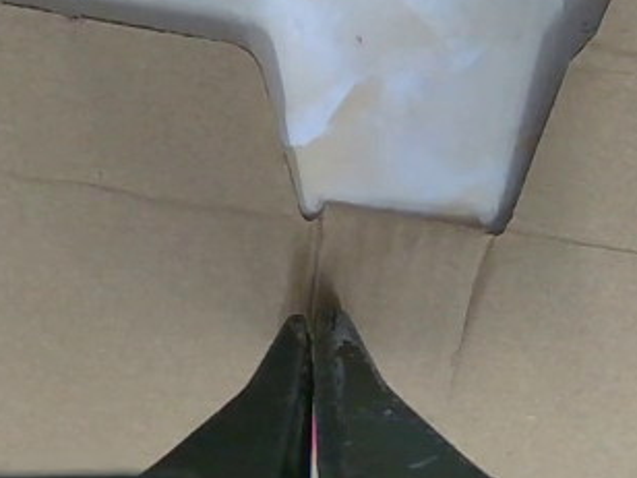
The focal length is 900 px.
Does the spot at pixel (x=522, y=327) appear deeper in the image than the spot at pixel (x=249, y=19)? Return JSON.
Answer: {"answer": true}
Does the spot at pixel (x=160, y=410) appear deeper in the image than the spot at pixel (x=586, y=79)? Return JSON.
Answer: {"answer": true}
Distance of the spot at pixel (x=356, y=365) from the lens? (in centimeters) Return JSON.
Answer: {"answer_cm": 11.9}
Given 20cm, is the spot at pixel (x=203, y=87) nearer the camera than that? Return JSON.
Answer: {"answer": true}
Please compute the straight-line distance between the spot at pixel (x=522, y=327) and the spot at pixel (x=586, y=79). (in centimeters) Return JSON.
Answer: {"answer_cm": 4.5}
